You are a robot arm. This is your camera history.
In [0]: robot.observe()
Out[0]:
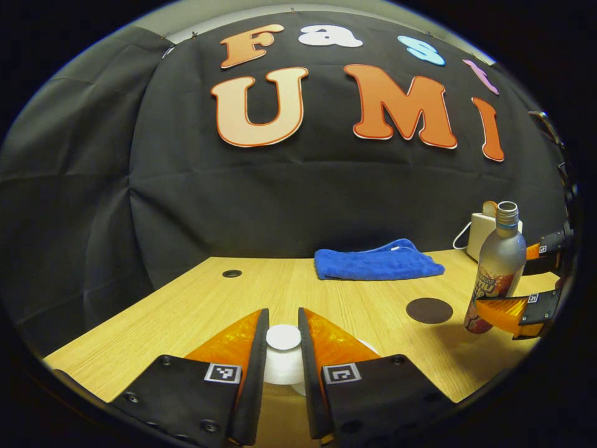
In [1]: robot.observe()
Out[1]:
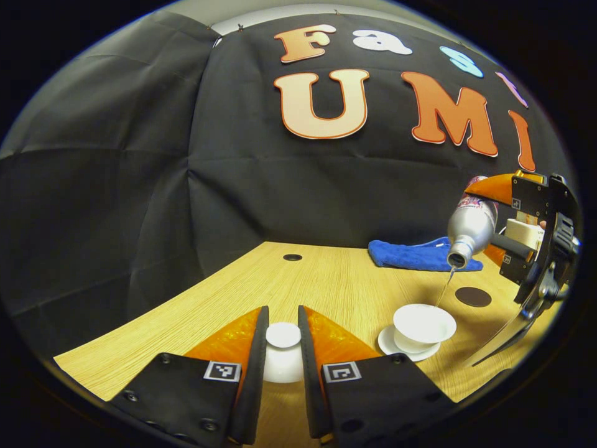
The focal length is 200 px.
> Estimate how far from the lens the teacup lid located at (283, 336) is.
10.2 centimetres.
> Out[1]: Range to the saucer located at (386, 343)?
18.7 centimetres.
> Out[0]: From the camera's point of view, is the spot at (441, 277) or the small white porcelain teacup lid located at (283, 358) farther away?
The spot at (441, 277).
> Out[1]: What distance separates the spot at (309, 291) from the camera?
37.3 centimetres.
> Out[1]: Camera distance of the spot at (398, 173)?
54.0 centimetres.
